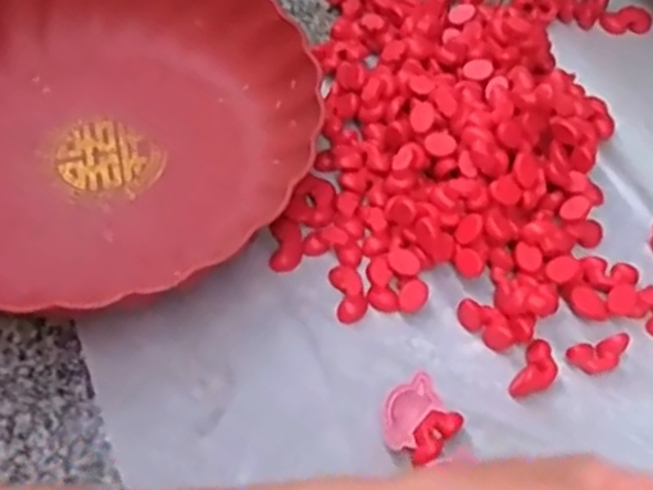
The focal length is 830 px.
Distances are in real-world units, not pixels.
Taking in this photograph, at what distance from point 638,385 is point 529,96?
6.10 inches

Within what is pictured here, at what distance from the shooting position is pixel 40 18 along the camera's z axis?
50.6 centimetres

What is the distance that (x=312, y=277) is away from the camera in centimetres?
43.0

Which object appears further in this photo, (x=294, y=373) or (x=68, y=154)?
(x=68, y=154)

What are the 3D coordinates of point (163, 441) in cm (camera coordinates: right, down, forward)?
(-7.5, 9.0, 38.0)

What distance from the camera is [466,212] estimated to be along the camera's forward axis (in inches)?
16.80

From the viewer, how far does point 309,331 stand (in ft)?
1.348

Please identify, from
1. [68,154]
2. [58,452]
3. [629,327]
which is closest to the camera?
[58,452]

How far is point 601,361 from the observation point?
0.401 m

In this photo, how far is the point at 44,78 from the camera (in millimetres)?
502

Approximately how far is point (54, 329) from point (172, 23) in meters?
0.208

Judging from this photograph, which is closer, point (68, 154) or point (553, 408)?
point (553, 408)

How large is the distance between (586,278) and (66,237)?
10.76 inches

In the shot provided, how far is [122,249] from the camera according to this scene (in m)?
0.431

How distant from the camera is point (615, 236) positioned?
1.479 ft

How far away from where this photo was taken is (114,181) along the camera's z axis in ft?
1.513

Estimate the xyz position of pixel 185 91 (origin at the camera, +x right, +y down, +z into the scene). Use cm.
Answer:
(-8.5, -9.2, 49.8)

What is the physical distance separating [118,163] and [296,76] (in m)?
0.112

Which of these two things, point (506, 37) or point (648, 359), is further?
point (506, 37)

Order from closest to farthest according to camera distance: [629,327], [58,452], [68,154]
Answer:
[58,452], [629,327], [68,154]

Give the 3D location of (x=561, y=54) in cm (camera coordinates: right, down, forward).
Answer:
(14.3, -11.6, 50.5)

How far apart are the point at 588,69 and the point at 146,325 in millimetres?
302

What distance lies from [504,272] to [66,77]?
286mm
